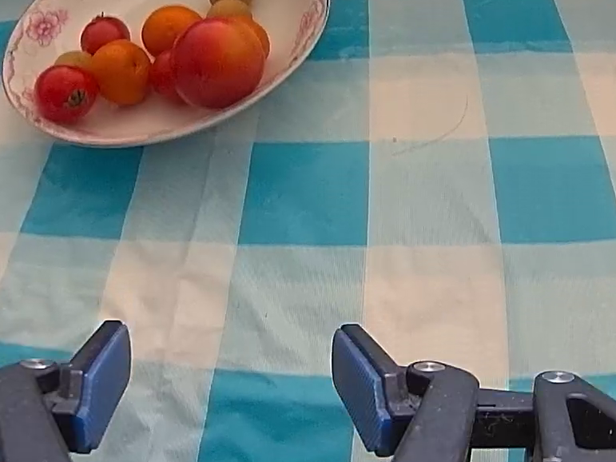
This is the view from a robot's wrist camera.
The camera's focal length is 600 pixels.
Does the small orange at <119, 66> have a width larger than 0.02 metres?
Yes.

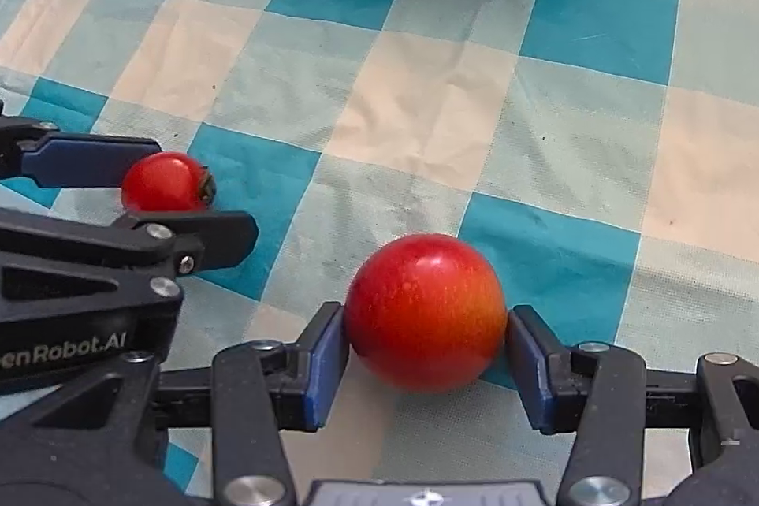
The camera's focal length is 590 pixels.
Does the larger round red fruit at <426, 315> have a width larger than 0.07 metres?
No.

